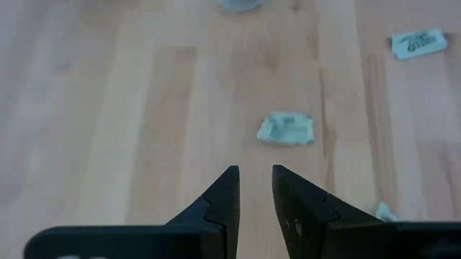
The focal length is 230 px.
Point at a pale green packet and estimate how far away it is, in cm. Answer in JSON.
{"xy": [416, 43], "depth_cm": 26.5}
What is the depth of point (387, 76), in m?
0.25
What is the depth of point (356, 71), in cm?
25.6
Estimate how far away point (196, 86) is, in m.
0.25
